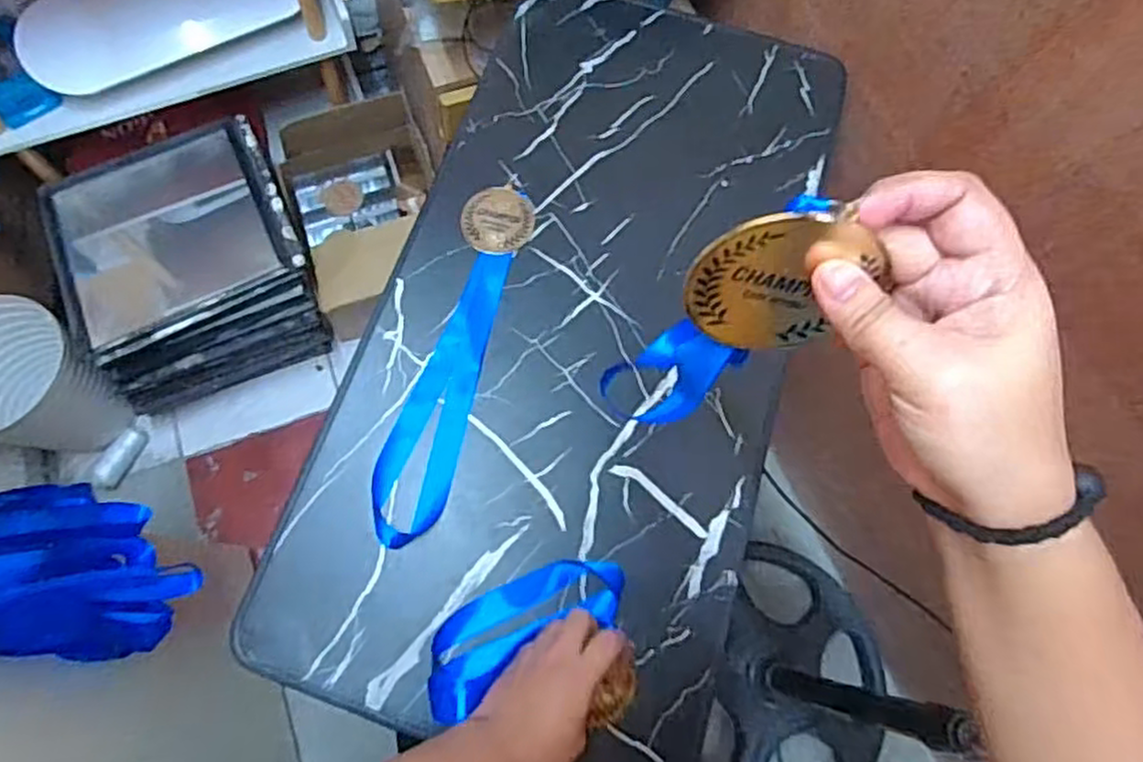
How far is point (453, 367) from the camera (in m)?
0.686
